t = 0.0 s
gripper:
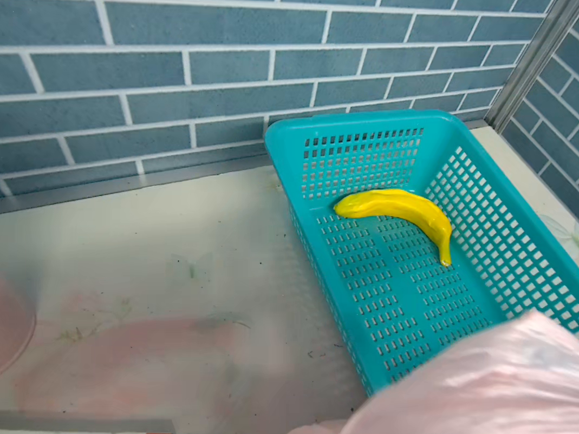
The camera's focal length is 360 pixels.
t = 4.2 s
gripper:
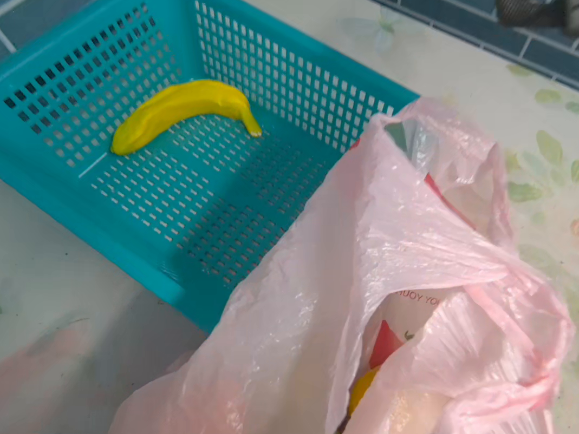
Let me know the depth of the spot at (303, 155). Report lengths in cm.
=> 44.5 cm
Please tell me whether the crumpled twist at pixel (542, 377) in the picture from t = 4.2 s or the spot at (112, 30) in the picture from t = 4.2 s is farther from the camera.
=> the spot at (112, 30) in the picture from t = 4.2 s
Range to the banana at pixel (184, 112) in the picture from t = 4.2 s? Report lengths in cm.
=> 46.8 cm
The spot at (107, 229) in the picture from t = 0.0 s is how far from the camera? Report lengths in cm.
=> 42.1 cm
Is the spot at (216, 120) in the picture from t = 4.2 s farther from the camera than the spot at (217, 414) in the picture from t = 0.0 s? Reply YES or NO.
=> YES
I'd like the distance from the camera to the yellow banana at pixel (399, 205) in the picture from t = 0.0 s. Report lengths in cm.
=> 45.6 cm
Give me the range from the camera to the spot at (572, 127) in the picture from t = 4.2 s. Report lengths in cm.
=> 43.4 cm
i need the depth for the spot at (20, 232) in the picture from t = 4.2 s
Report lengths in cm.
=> 43.3 cm
